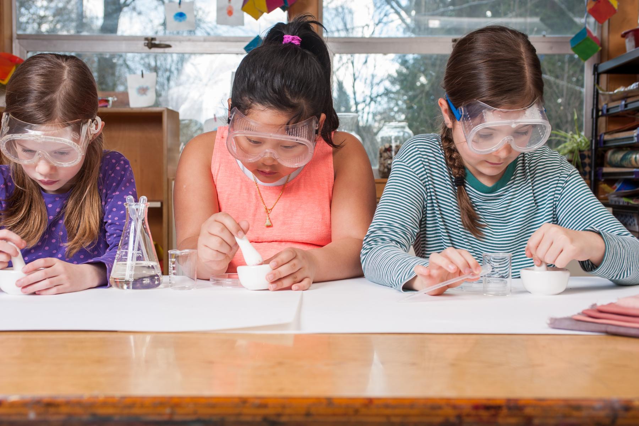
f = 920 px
For the log: distance between the glass jar located at <391, 143> and the ceramic bowl located at <545, 280>? approx. 1.78 m
Where along the depth axis is the glass jar located at <391, 143>, counting from the camera? approx. 3.07 m
Please compare the ceramic bowl located at <545, 280> and the gold necklace located at <265, 204> and say which is nearer to the camera. the ceramic bowl
For the log: distance between the small glass cup located at <498, 274> and the glass beaker located at <136, 253>? approx. 0.54 m
The point at <29, 36> vs the glass beaker located at <136, 253>, which is nearer the lens? the glass beaker located at <136, 253>
For this image, is the camera closer to the point at <293, 3> or not, when compared with the small glass cup located at <498, 274>? Write 1 for yes and 0 for no. 0
Check whether the point at <479, 229> lies at a greater depth than the point at <132, 32>. Write 1 for yes and 0 for no. 0
